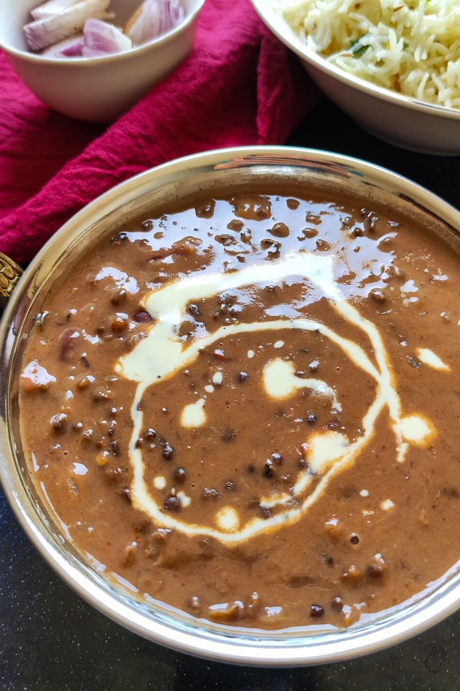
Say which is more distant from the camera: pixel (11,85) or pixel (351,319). Between pixel (11,85) and pixel (351,319), the object deeper in the scene is pixel (11,85).
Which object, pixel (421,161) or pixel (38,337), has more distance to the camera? Out of pixel (421,161) and pixel (38,337), the one further from the camera is pixel (421,161).
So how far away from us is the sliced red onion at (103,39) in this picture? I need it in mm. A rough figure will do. In this image, the depth of the sliced red onion at (103,39) is roughly 513 millimeters.
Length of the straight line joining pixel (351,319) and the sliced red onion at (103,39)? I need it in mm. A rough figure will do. The vector from pixel (351,319) to the sliced red onion at (103,39) has a length of 209 millimeters.
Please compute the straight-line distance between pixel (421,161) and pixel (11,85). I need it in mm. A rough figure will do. As the crow flies, pixel (421,161) to pixel (11,85) is 252 millimeters.
